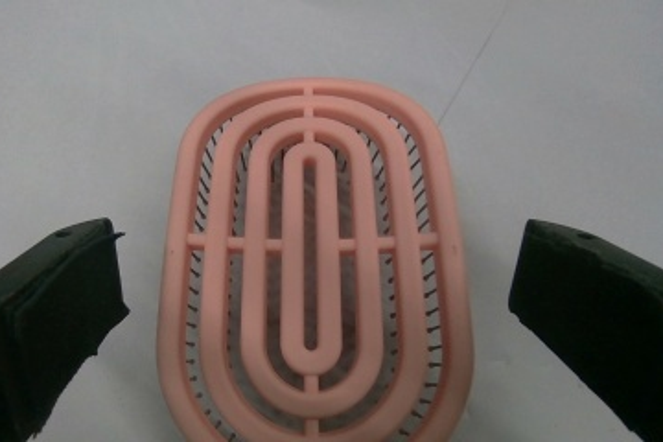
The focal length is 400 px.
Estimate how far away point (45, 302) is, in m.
0.064
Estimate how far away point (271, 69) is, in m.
0.162
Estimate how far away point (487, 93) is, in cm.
15.8
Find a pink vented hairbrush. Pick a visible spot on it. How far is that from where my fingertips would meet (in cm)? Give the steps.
Where the fingertips would meet: at (312, 244), depth ≈ 11.2 cm
Pink vented hairbrush: at (315, 325), depth ≈ 9.9 cm
Ahead = object depth − fingertip depth = 9.9 − 11.2 = -1.3 cm
Right of the fingertips ≈ 0.0 cm
Down from the fingertips ≈ 1.9 cm
Distance = √(ahead² + right² + down²) = √((-1.3)² + 0.0² + 1.9²) = 2.3 cm
